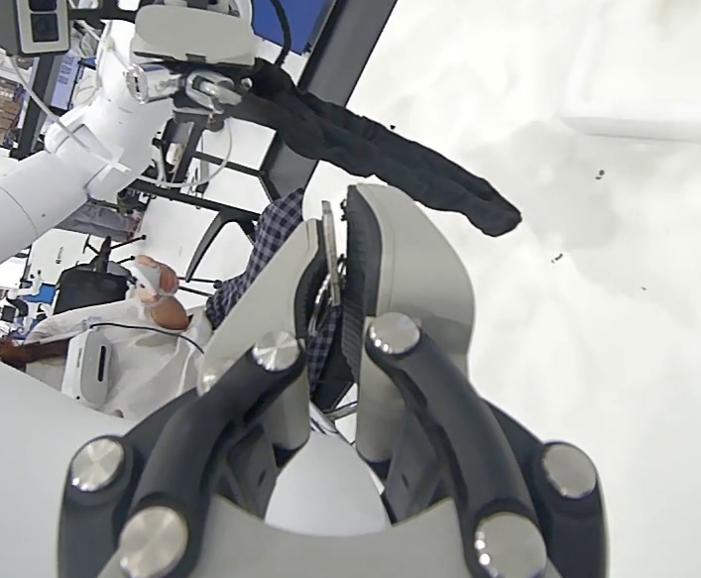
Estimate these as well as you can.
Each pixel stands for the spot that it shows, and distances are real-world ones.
distance from point (688, 22) to point (438, 387) - 0.405 m
shallower of point (305, 270) and point (352, 524) - point (305, 270)
point (283, 368) depth estimate - 0.083 m
point (594, 222) z-depth - 0.400 m
farther item, point (688, 22) vs point (138, 368) - point (138, 368)
